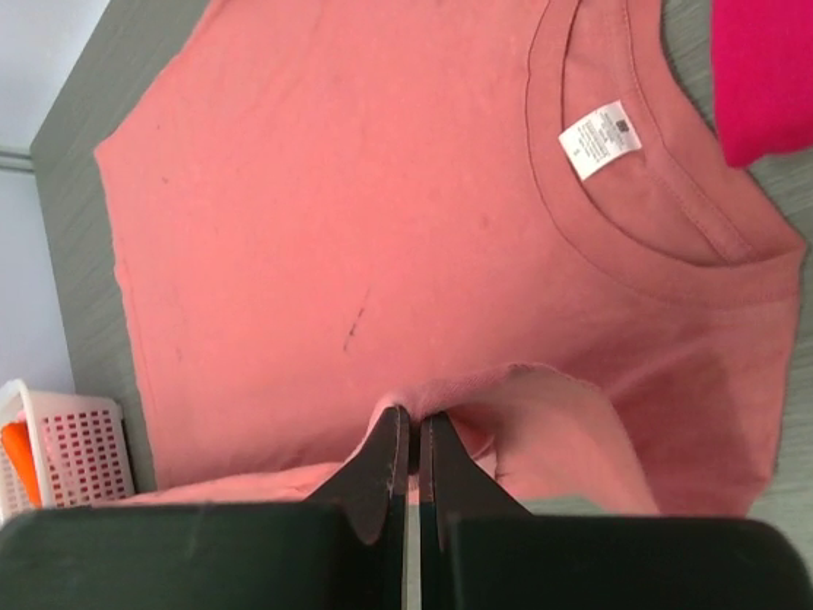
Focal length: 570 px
How about the small white label at 603,134, does it exceed 6.2 cm across? Reply YES or NO.
NO
How far back from the lens is the small white label at 603,134, in cm? No need to be exact. Tell me briefly.
Around 27 cm.
